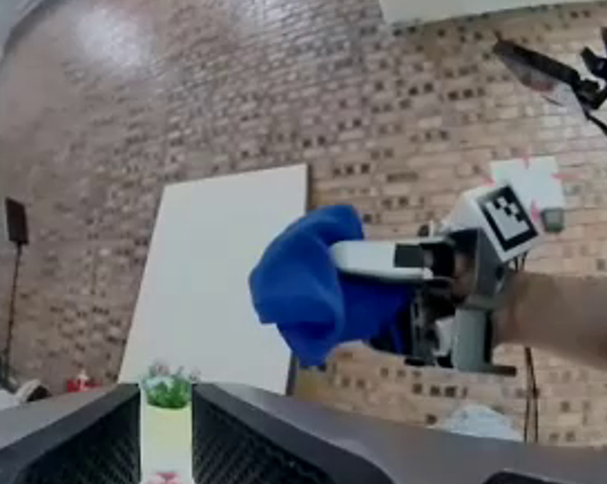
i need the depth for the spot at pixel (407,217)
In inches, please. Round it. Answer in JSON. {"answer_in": 63}
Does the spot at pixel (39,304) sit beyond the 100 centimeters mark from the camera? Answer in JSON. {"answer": true}
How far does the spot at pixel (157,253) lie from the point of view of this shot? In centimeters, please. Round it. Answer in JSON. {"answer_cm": 178}
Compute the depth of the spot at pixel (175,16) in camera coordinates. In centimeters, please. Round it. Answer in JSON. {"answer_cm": 229}
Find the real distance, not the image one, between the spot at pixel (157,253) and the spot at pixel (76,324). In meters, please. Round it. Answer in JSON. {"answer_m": 0.98}
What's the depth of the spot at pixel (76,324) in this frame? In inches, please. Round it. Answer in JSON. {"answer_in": 80}
